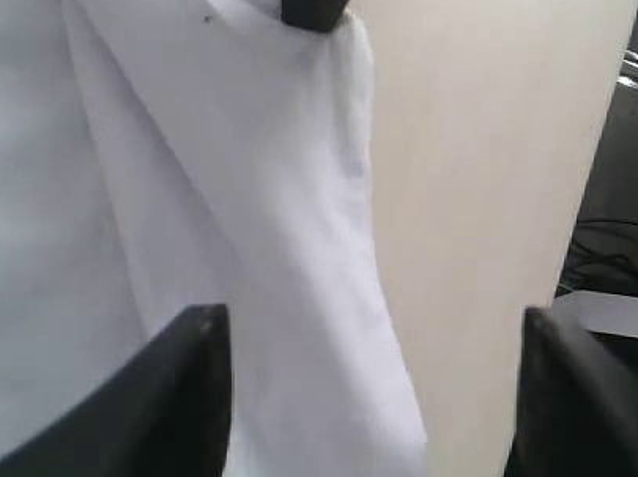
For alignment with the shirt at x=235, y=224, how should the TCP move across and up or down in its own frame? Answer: Go 0.052m to the left and 0.052m down.
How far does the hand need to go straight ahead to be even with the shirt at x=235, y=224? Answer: About 0.157m.
